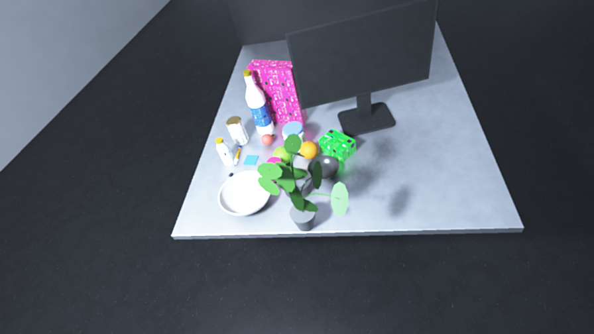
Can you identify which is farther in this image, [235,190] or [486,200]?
[235,190]

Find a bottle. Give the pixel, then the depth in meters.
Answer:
[225, 151], 1.338 meters

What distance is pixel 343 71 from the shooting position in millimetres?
1234

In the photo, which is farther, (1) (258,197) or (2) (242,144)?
(2) (242,144)

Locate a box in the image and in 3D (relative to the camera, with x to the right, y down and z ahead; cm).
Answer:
(337, 145), at (15.7, -8.3, 126.8)

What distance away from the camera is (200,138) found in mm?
2703

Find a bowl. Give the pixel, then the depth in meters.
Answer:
(327, 166), 1.284 meters

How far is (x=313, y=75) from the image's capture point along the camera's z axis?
1.226m

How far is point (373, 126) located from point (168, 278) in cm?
143.5

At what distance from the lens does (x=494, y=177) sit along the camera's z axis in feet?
3.658

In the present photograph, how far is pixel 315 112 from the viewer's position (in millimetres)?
1522

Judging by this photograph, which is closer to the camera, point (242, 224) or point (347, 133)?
point (242, 224)

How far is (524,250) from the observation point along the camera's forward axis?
1632 mm

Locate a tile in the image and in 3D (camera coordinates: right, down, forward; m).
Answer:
(250, 160), at (-0.193, -0.029, 1.384)

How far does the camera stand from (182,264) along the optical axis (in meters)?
1.942

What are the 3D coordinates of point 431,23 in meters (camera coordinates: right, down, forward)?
(0.469, -0.499, 1.147)

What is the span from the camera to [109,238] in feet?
7.157

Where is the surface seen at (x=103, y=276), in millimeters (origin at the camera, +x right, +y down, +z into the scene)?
(-1169, 661, 1990)

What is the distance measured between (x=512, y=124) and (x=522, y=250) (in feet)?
3.098

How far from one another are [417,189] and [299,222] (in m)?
0.431

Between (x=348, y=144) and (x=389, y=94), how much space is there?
41.8 cm
